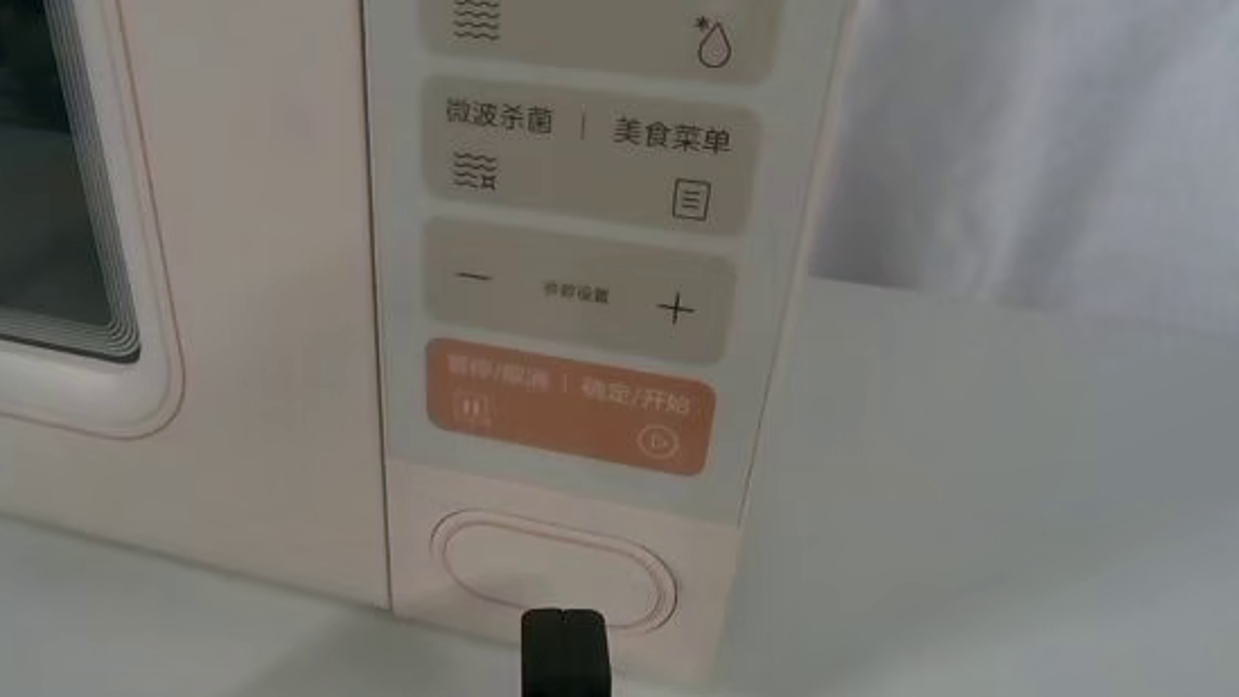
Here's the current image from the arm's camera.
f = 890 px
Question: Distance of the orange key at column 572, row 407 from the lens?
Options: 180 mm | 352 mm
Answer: 180 mm

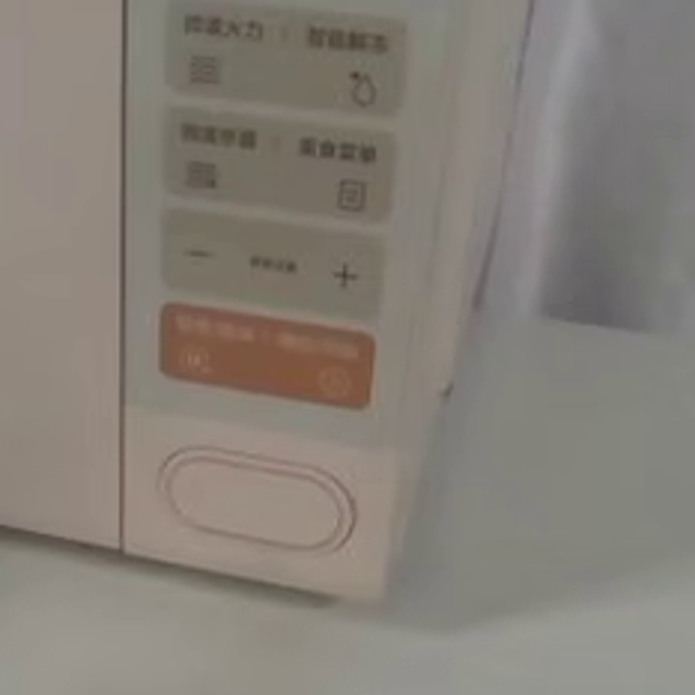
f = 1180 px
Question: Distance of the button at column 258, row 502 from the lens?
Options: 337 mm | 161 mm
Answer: 337 mm

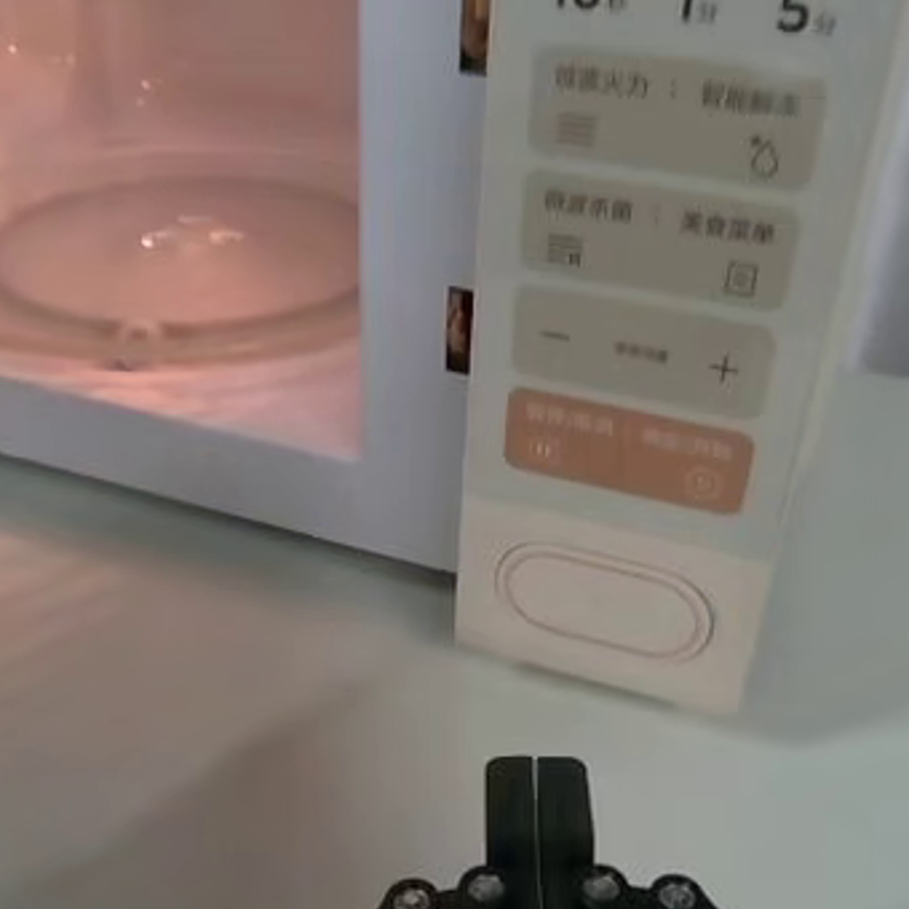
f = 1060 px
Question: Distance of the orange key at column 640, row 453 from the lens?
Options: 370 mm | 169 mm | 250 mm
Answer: 250 mm

